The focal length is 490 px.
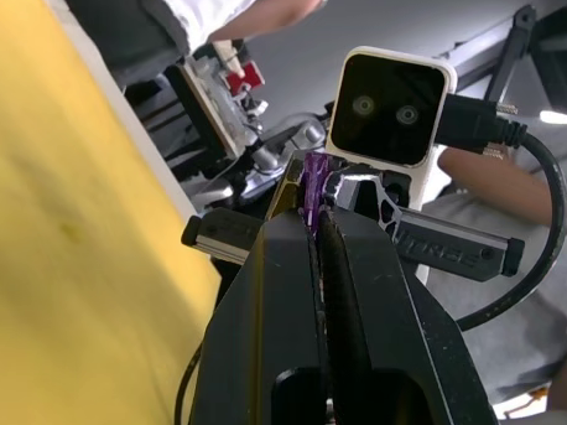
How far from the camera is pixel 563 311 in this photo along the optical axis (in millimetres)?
858

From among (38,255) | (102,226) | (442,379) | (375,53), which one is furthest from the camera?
(102,226)

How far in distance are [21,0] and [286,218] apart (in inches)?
20.46

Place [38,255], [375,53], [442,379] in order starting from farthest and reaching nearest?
[38,255] → [375,53] → [442,379]

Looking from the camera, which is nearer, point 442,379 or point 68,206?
point 442,379

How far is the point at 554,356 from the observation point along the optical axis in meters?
0.87

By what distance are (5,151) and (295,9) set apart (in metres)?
0.80

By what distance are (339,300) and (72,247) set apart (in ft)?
0.98

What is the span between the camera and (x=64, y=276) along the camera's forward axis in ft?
1.00

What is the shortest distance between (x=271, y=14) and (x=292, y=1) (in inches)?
1.95

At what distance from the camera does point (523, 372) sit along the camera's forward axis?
87.1cm

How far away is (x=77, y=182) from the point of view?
0.38 meters

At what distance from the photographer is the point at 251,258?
80mm

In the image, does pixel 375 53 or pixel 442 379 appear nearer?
pixel 442 379

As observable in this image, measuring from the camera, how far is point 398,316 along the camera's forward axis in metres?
0.07

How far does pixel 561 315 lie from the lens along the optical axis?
0.86m

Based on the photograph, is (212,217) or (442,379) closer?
(442,379)

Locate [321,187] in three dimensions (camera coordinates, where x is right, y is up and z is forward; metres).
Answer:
(0.008, 0.005, 0.104)

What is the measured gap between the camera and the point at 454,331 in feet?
0.22

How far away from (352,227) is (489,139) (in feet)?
0.46

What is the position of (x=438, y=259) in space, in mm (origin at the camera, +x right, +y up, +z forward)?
(71, -21, 228)

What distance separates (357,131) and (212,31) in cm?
77.2

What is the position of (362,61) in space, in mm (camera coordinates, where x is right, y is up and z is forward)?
(33, 65, 206)
